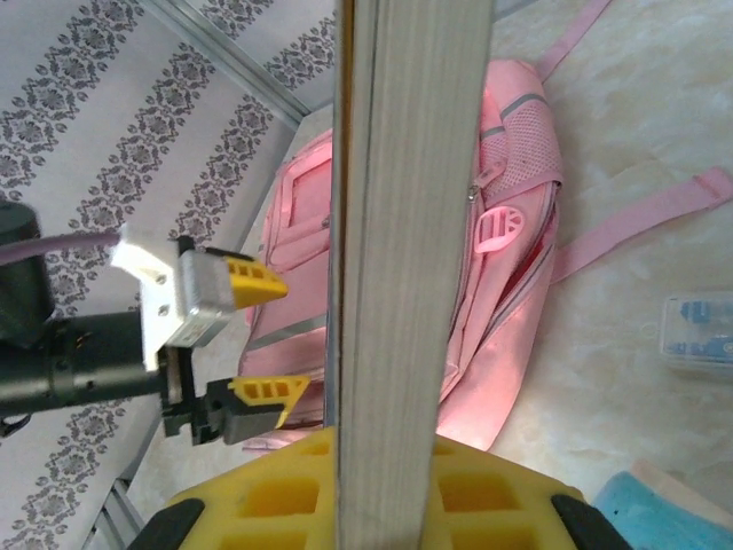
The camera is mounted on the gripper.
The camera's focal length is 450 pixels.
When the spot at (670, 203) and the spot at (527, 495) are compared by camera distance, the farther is the spot at (670, 203).
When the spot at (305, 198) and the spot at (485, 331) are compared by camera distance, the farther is the spot at (305, 198).
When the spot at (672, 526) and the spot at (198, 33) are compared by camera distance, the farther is the spot at (198, 33).
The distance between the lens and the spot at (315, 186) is 21.6 in.
